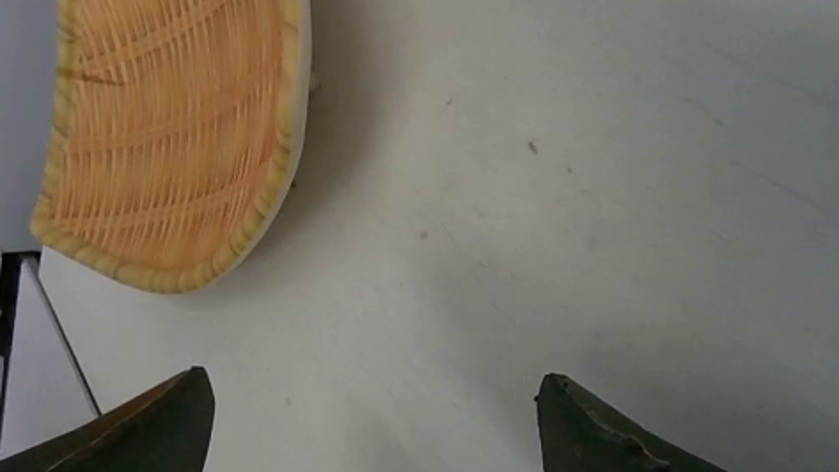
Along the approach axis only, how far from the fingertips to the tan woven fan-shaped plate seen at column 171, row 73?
~0.182 meters.
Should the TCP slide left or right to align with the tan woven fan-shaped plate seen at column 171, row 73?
Left.
